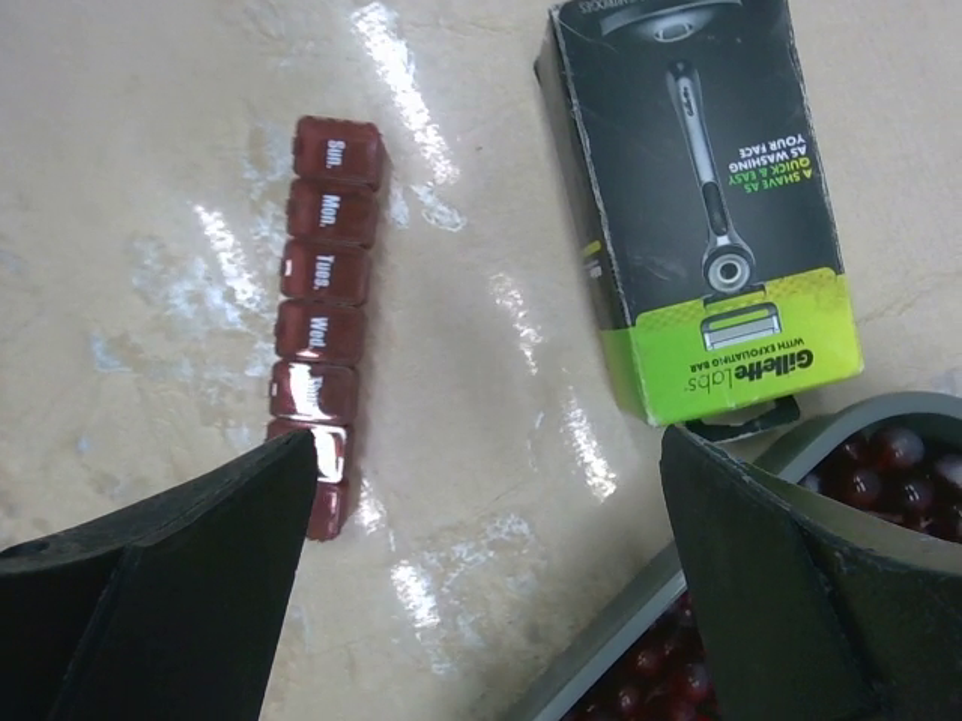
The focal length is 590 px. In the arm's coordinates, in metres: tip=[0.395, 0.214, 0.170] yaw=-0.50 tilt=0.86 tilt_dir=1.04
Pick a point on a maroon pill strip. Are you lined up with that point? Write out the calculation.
Maroon pill strip: at (338, 153)
Spot straight below the gripper: (480, 398)
Error right in the picture ≈ -0.066 m
Error up in the picture ≈ 0.114 m
Picture right, in the arm's axes = (cos(yaw), sin(yaw)) = (cos(-0.50), sin(-0.50)) = (0.878, -0.479)
Picture up, in the arm's axes = (-sin(yaw), cos(yaw)) = (0.479, 0.878)
Move = error right * picture right + error up * picture up = -0.066 * (0.878, -0.479) + 0.114 * (0.479, 0.878) = (-0.003, 0.132) m
New position = tip + move = (0.395, 0.214) + (-0.003, 0.132) = (0.392, 0.346) m
Length of the move = sqrt((-0.003)^2 + 0.132^2) = 0.132 m
Lined up (within 0.02 m)? 0.132 >= 0.02, so no
